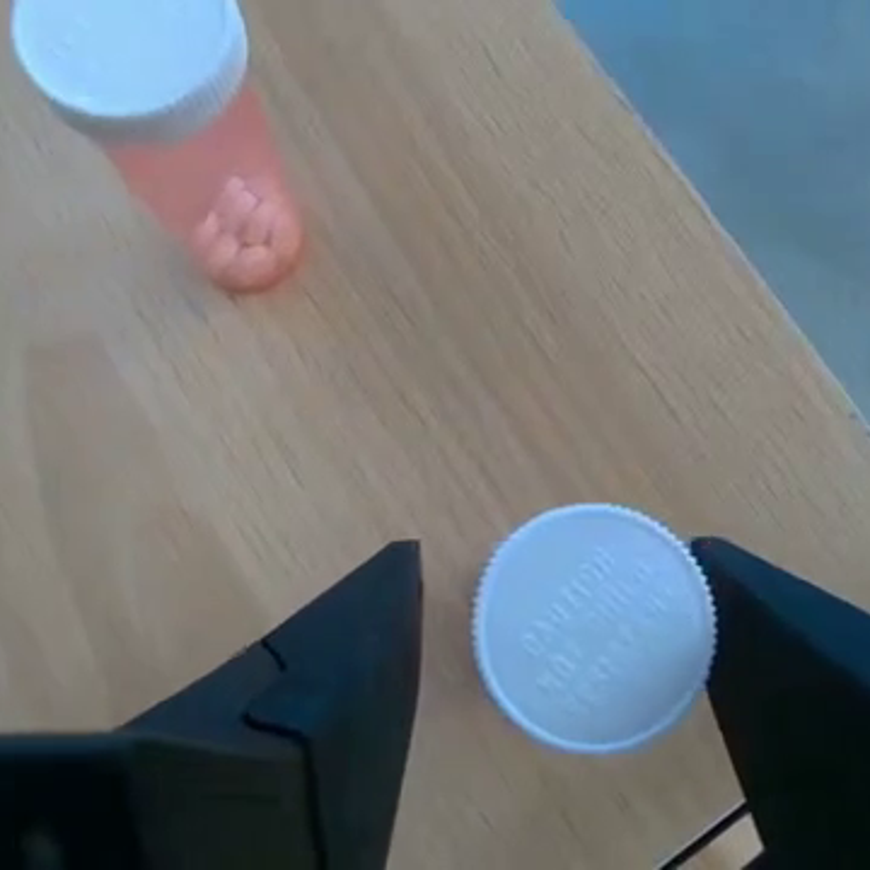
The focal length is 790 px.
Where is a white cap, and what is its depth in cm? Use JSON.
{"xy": [593, 627], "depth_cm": 8.5}
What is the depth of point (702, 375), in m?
0.157
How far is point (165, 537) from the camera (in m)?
0.144
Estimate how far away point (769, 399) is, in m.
0.157
